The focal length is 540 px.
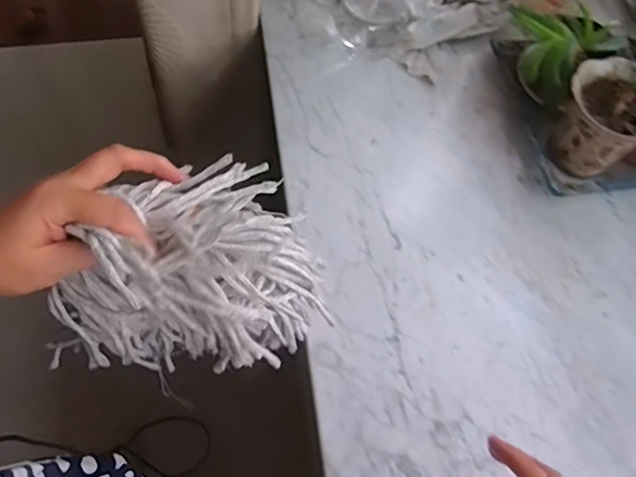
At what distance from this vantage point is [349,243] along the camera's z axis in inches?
24.60

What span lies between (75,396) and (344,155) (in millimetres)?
590

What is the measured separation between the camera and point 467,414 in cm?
56.3

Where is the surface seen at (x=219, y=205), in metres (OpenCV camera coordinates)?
(-0.068, -0.023, 0.367)

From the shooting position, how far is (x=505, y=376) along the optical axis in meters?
0.58

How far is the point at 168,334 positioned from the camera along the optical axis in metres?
0.54

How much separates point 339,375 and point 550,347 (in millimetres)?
228

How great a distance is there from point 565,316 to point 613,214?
0.14m

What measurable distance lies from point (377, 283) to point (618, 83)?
1.171 feet

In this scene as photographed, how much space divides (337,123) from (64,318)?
0.41 metres

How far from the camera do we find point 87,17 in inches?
76.55

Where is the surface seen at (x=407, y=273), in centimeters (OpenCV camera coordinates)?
(10.0, 3.9, 61.5)

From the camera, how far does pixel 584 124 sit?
0.62 meters

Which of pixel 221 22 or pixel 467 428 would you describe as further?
pixel 221 22

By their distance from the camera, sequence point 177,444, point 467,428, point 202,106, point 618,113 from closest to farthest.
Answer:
point 467,428
point 618,113
point 202,106
point 177,444

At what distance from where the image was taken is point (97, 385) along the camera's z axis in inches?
34.19

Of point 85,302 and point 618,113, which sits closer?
point 85,302

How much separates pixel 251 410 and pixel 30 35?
5.553 feet

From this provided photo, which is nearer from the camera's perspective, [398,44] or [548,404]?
[548,404]

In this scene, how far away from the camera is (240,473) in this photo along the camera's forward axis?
3.035 ft

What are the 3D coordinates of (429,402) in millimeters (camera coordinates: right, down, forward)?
(113, 167, 560)

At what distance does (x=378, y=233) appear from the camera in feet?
2.08

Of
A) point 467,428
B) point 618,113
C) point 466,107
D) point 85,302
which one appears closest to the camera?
point 85,302
